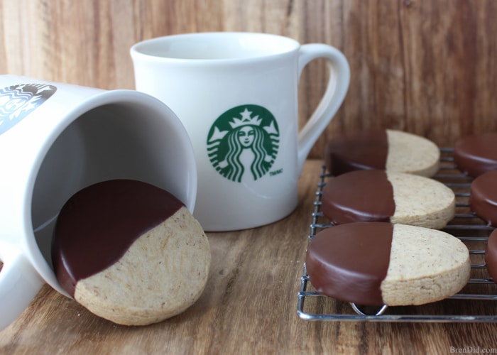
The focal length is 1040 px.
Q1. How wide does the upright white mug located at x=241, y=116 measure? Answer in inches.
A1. It measures about 3.6 in.

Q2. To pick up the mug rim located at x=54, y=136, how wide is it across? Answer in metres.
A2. Around 0.085 m across.

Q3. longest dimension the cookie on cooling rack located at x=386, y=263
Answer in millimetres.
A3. Somewhere around 72 mm.

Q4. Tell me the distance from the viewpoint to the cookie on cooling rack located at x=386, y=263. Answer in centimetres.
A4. Depth: 45.3 cm.

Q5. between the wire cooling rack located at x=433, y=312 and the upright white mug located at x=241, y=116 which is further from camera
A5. Farther: the upright white mug

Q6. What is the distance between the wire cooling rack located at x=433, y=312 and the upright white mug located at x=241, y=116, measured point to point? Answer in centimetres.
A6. Close to 14.6 cm.

